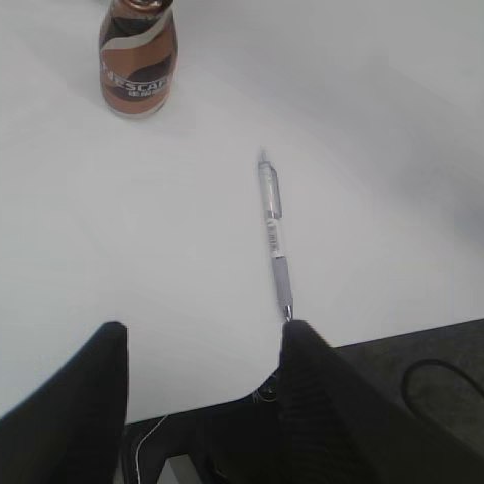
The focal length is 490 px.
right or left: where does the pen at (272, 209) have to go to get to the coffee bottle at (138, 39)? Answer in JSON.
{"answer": "left"}
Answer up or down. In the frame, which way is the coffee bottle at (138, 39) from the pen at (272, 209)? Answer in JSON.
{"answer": "up"}
